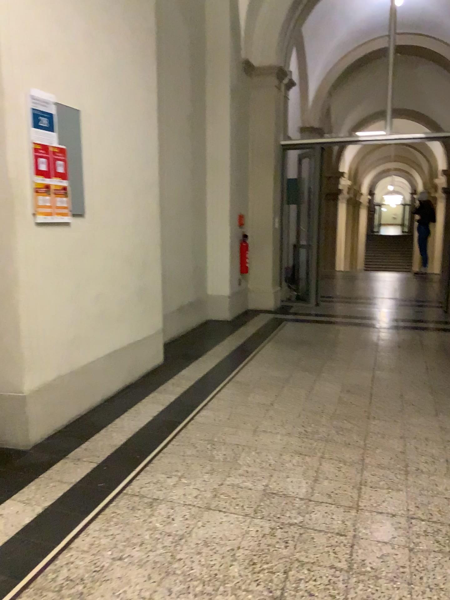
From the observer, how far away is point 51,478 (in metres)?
2.30

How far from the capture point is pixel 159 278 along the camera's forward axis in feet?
13.3

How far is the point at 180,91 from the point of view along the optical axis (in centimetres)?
494

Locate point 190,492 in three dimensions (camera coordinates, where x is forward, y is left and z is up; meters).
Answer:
(2.20, 0.15, -0.88)

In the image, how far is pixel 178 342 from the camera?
15.8ft

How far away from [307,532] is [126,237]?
2.30m

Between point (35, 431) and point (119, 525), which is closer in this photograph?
point (119, 525)

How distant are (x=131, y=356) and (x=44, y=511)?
168 cm

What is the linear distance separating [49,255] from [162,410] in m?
1.19

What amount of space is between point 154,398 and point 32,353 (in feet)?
3.21

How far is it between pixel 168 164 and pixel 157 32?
101 cm

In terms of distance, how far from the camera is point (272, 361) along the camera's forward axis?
4.19 metres

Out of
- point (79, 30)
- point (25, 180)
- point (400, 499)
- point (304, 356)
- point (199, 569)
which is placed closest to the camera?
point (199, 569)

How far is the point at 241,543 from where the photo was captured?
72.9 inches

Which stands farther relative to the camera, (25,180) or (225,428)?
(225,428)

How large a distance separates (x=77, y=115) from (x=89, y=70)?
1.09 ft

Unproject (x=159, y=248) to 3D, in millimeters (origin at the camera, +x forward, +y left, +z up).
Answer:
(4000, 523, 364)

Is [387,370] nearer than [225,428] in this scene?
No

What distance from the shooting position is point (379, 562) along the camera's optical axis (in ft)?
5.77

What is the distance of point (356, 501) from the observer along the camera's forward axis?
2133 millimetres

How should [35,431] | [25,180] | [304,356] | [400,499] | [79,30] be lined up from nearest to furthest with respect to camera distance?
1. [400,499]
2. [25,180]
3. [35,431]
4. [79,30]
5. [304,356]

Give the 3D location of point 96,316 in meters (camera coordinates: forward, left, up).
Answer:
(3.19, 0.83, -0.15)

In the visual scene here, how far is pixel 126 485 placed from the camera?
2.25m
